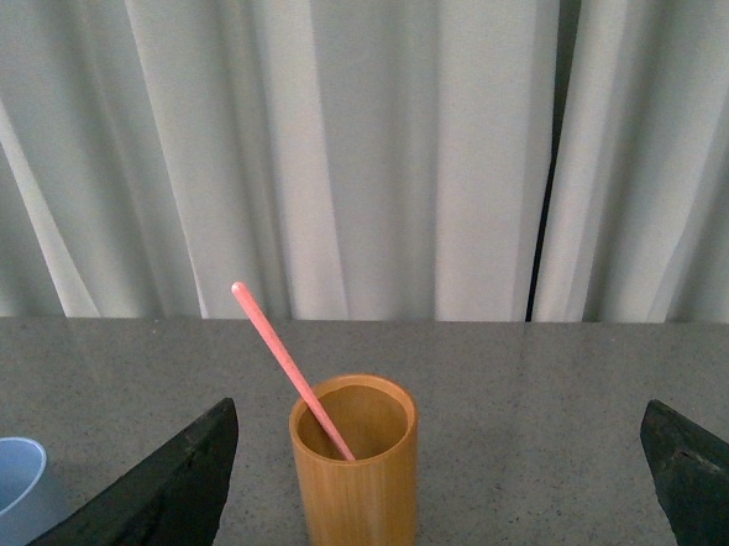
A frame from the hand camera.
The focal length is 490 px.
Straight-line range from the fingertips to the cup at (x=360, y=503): 22 cm.
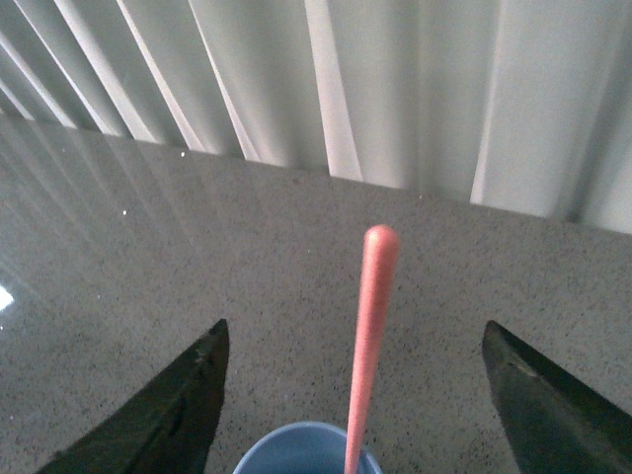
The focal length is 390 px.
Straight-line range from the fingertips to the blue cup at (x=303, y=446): 14 cm.
